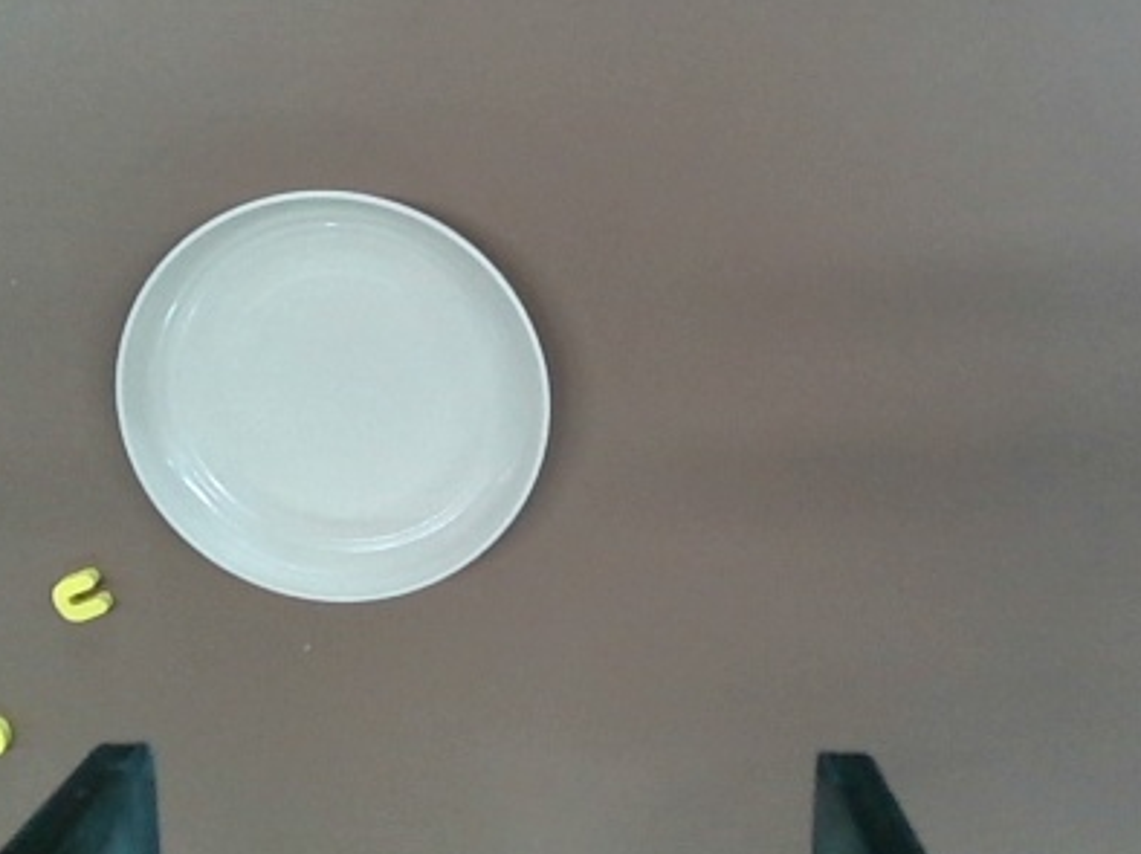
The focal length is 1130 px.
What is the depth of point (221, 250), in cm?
50.4
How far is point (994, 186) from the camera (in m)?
0.517
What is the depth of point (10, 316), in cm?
52.6
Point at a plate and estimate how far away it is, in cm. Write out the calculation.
Pixel: (334, 380)
Edges: (117, 396), (548, 396)
Apparent size = 548 - 117 = 431 px
True size ≈ 19.8 cm
Distance from the camera = focal length × true size / apparent size = 1130 × 19.8 / 431 = 51.9 cm
